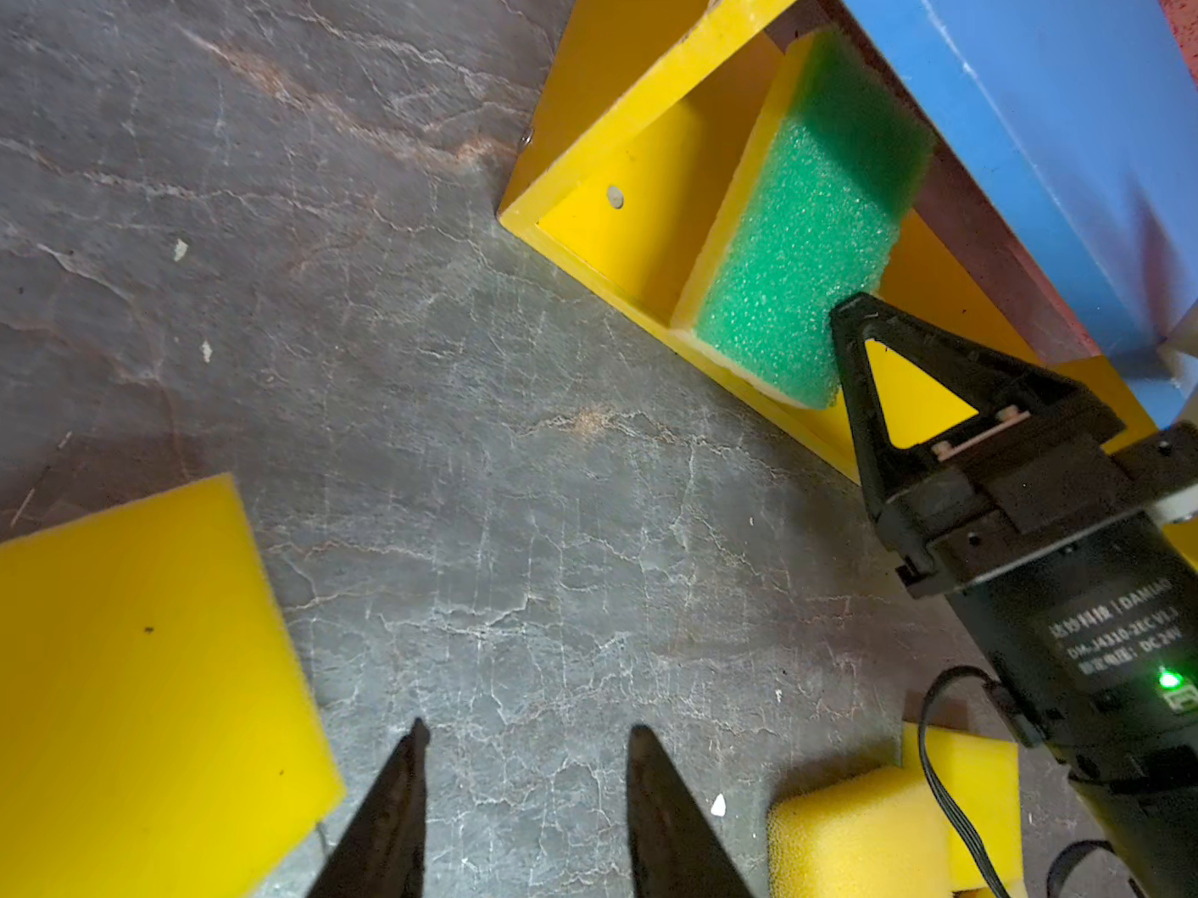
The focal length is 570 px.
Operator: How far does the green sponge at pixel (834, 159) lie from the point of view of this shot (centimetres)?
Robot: I'd say 21.5 cm.
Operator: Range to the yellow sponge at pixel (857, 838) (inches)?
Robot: The depth is 10.2 in.
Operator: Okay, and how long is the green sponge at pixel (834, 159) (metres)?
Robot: About 0.118 m.
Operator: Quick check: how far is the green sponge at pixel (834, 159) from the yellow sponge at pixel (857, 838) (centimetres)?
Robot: I get 27.4 cm.
